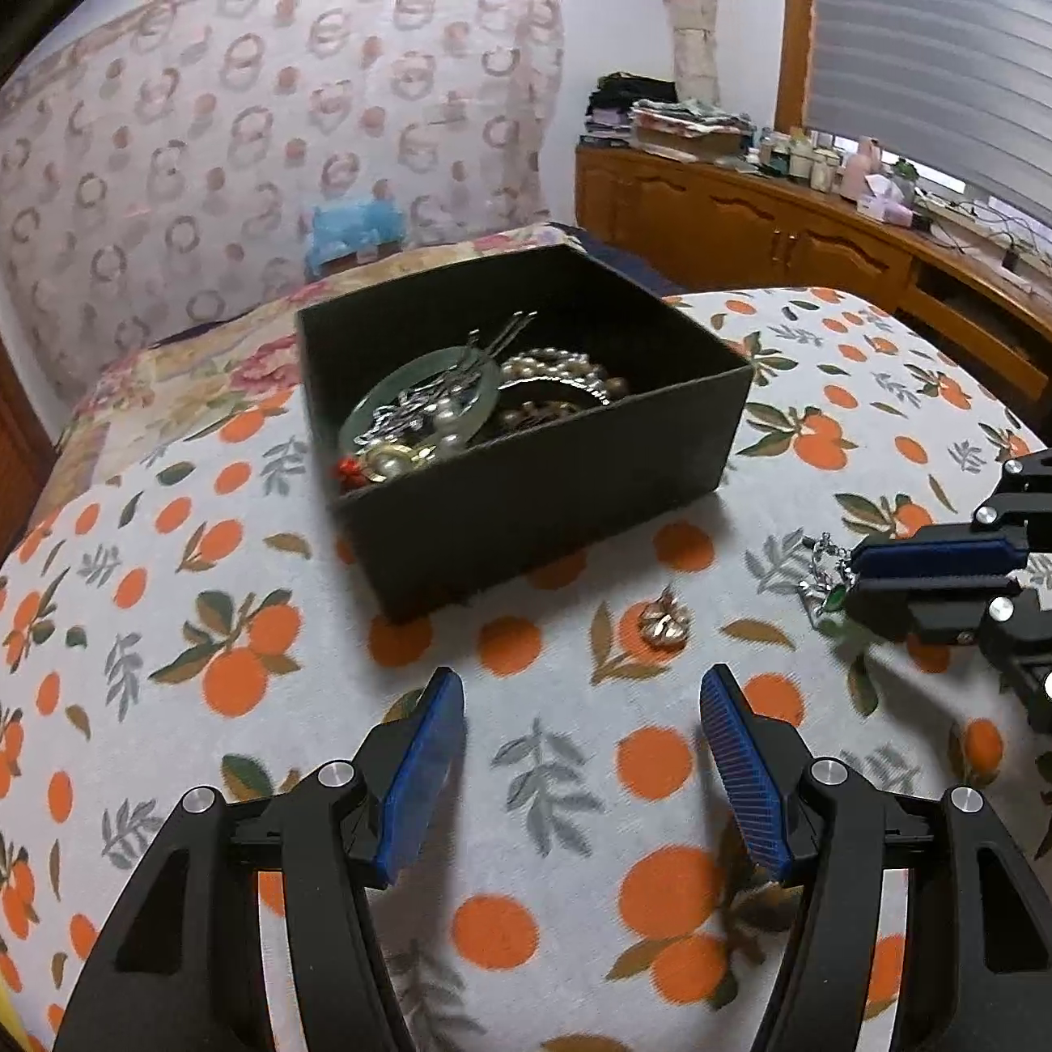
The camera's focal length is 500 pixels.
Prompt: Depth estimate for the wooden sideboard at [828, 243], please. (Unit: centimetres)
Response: Roughly 104.1 cm from the viewpoint.

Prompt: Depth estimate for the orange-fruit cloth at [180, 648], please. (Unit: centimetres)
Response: Roughly 13.2 cm from the viewpoint.

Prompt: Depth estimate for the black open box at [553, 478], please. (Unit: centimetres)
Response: Roughly 13.1 cm from the viewpoint.

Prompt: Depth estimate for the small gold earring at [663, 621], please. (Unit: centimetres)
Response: Roughly 14.7 cm from the viewpoint.

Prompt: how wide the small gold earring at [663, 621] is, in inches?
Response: Looks like 0.6 in.

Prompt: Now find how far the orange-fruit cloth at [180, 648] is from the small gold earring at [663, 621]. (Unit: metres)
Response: Somewhere around 0.169 m.

